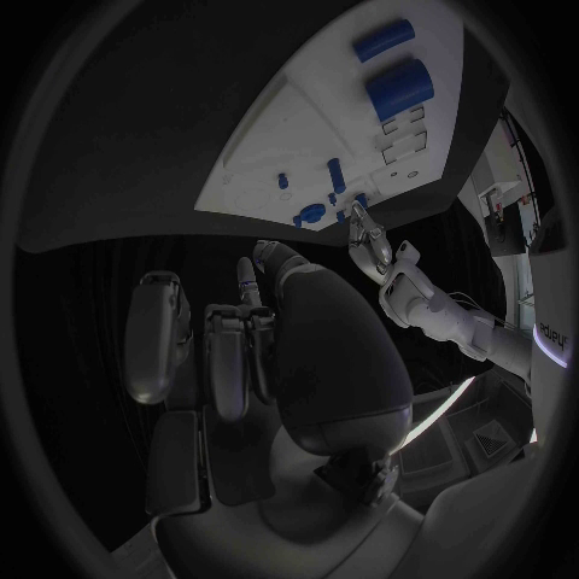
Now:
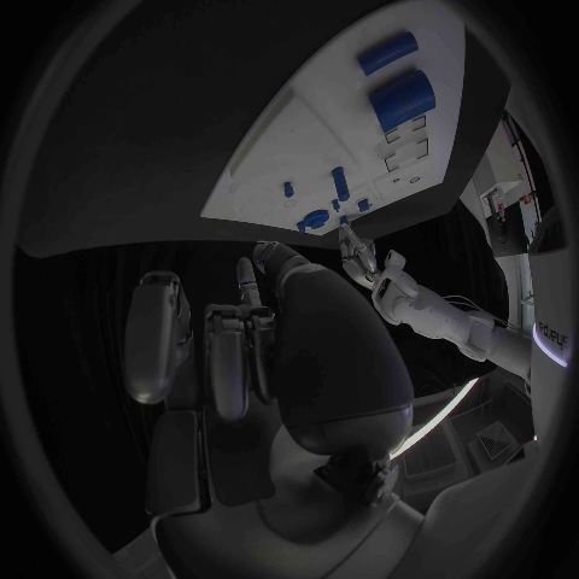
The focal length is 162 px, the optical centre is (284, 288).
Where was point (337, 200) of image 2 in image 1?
[333, 194]
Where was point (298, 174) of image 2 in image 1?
[293, 165]
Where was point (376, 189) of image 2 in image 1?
[374, 183]
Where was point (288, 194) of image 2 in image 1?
[283, 186]
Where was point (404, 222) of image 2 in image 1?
[402, 219]
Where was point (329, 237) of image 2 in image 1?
[327, 232]
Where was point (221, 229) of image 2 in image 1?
[216, 223]
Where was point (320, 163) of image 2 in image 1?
[315, 154]
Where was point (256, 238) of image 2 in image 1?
[252, 233]
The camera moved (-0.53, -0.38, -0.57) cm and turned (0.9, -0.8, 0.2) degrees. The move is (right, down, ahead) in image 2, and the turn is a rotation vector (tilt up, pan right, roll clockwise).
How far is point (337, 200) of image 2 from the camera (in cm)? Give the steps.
Same point in image 1: (333, 194)
Lens distortion: too large to triangulate
Estimated depth ≈ 31.3 cm
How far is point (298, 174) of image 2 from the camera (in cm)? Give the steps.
Same point in image 1: (293, 165)
Lens distortion: too large to triangulate
Estimated depth ≈ 20.0 cm
